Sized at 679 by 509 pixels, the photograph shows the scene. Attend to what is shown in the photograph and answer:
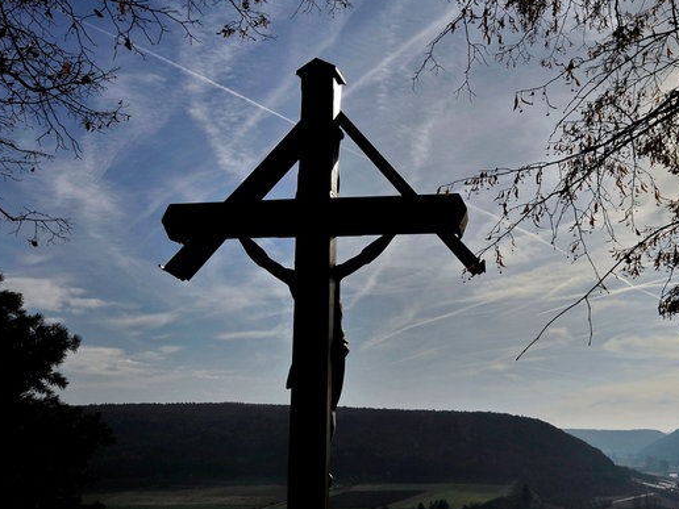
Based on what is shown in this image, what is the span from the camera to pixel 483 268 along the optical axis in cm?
449

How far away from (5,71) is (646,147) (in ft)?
22.7

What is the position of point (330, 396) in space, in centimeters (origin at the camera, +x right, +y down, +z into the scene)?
(-6, 89, 435)

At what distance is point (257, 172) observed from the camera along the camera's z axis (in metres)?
4.78

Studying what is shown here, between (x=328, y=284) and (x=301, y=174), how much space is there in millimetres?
805

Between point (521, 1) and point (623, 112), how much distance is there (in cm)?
172

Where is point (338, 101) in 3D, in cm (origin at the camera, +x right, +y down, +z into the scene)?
(-1, -108, 489)

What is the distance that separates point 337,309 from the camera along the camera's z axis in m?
4.56

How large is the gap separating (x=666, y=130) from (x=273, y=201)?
17.7 ft

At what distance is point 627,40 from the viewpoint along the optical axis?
295 inches

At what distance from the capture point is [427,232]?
14.5ft

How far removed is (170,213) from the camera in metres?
4.86

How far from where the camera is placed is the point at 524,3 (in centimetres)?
718

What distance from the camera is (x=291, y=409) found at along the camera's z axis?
4.32 meters

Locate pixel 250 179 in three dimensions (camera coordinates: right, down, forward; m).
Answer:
(-0.62, -0.52, 4.77)

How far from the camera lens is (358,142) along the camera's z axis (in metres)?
4.70
